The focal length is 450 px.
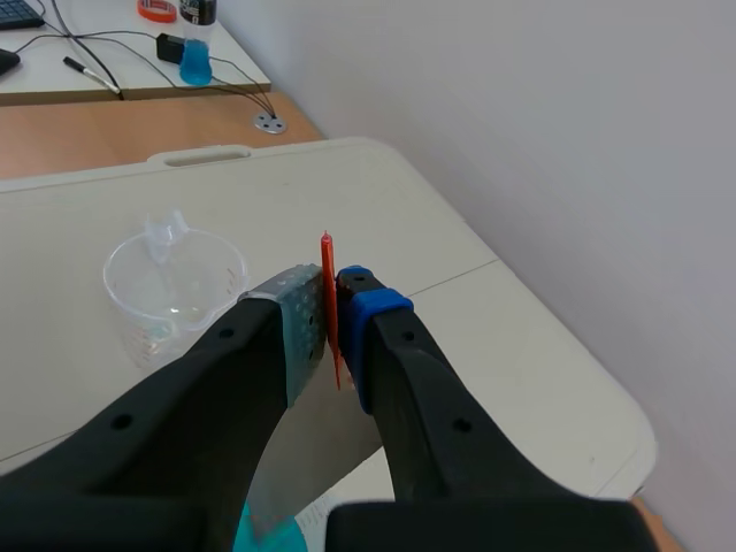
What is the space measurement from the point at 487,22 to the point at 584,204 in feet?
0.974

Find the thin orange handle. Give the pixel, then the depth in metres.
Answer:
(328, 301), 0.125 metres

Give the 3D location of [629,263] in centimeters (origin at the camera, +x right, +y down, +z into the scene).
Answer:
(34.1, -1.3, 59.7)

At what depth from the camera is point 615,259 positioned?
2.002 ft

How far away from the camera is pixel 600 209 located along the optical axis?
60.5 cm

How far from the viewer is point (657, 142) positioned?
53.1 cm

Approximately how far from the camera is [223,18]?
47.10 inches

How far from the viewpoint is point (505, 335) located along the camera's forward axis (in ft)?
1.655

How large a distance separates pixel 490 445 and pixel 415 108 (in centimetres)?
80.0

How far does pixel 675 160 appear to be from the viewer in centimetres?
52.2

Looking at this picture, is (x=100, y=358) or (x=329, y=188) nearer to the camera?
(x=100, y=358)

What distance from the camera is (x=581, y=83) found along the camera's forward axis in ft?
1.883

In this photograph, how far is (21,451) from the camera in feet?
0.974

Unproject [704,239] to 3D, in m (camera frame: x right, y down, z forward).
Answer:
(0.390, -0.040, 0.525)

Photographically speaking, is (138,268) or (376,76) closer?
(138,268)

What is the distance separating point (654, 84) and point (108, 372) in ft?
2.067

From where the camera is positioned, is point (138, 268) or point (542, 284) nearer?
point (138, 268)

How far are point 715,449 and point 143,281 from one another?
70.8 cm
